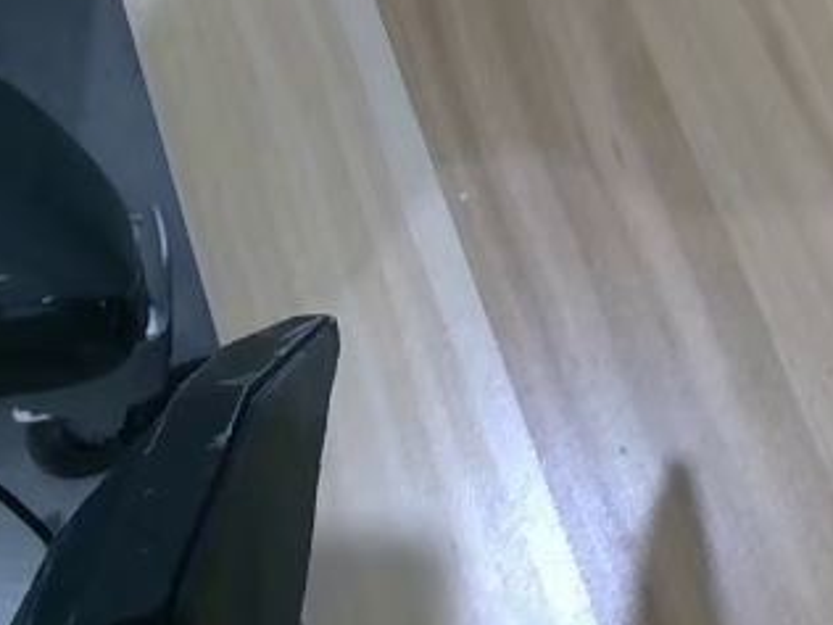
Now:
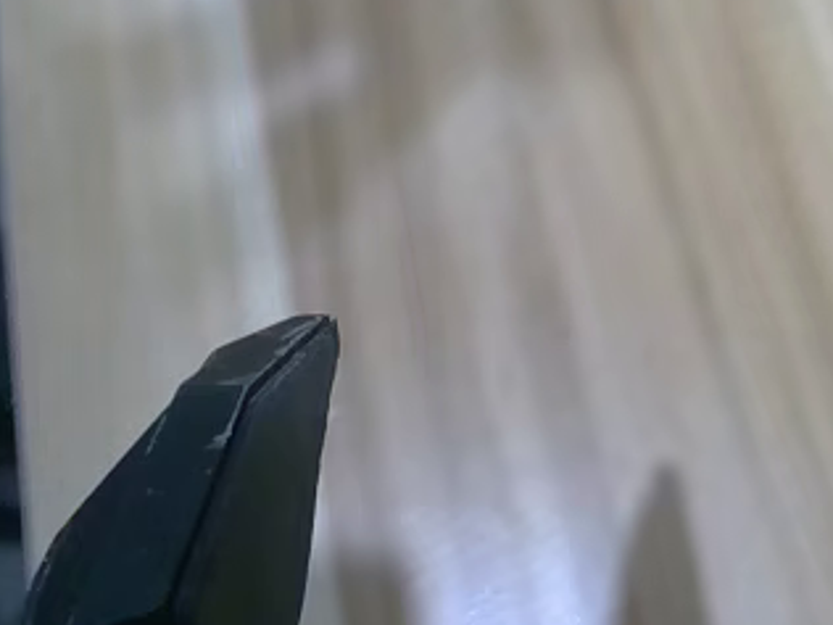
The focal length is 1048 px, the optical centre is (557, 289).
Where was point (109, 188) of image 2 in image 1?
[233, 23]
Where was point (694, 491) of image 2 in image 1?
[805, 234]
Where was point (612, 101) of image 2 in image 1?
out of view
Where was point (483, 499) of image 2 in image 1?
[619, 259]
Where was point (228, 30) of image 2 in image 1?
out of view
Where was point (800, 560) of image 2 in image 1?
out of view
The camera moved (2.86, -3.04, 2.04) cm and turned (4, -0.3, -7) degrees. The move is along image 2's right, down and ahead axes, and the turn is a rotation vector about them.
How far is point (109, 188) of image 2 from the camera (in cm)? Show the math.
Same point in image 1: (233, 23)
Lens distortion: small
With the camera's turn undone = (233, 23) rotated by (-4, 0.3, 7) degrees = (274, 64)
Shift in x = 274 - 109 = 165 px
Pixels from centre = 274 - 557 = -283 px
Depth = (focal length * move right - pixels from centre * move ahead) / shift = (1048 * 2.86 - (-283) * 2.04) / 165 = (2997.28 - (-577.32)) / 165 = 3574.6 / 165 = 21.7 cm
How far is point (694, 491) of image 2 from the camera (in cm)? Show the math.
Same point in image 1: (805, 234)
Lens distortion: small
With the camera's turn undone = (805, 234) rotated by (-4, 0.3, 7) degrees = (811, 338)
Shift in y = 338 - 491 = -153 px
Pixels from centre = 338 - 289 = 49 px
Depth = (focal length * move down - pixels from centre * move ahead) / shift = (1048 * (-3.04) - 49 * 2.04) / (-153) = (-3185.92 - 99.96) / (-153) = -3285.88 / (-153) = 21.5 cm
